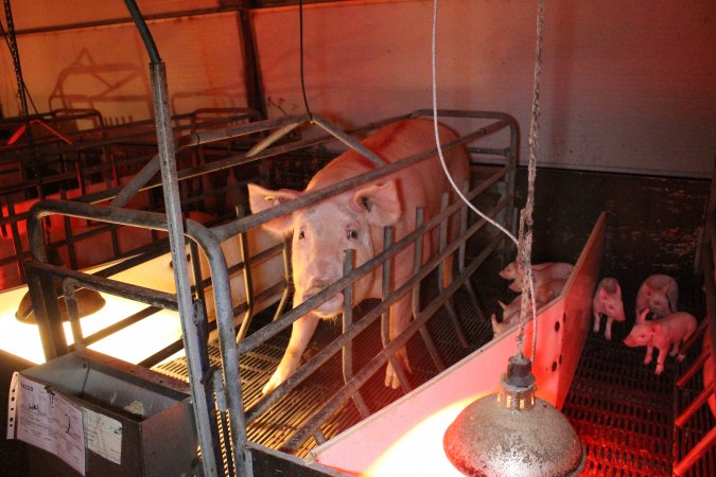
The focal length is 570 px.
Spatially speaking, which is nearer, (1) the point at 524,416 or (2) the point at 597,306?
(1) the point at 524,416

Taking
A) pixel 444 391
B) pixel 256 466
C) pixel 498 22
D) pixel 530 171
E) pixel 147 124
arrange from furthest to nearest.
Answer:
1. pixel 147 124
2. pixel 498 22
3. pixel 444 391
4. pixel 256 466
5. pixel 530 171

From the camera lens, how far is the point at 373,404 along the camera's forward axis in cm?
325

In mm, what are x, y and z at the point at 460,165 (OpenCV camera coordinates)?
(774, -547, 4293)

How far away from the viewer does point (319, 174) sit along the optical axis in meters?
3.44

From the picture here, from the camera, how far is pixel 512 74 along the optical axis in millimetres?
4453

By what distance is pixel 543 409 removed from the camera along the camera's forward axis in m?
1.24

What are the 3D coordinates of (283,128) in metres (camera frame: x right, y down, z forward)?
(-0.33, -0.49, 2.53)

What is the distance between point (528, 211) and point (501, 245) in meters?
3.71

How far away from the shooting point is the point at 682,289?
432 cm

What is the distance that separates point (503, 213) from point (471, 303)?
0.77 meters

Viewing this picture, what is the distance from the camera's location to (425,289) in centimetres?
498

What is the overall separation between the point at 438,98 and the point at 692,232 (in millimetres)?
2192

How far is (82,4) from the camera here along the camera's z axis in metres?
6.70

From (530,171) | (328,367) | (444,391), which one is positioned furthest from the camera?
(328,367)

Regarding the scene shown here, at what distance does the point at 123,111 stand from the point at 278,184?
2566 millimetres

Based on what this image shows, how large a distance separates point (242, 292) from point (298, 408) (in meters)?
1.01

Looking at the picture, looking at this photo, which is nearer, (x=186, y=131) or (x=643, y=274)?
(x=643, y=274)

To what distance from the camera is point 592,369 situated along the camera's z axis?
3.62 metres

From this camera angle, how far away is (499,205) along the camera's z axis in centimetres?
422

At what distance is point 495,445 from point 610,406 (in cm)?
243

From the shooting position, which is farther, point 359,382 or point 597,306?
point 597,306

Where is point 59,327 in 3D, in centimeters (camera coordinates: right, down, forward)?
(-104, 31, 200)
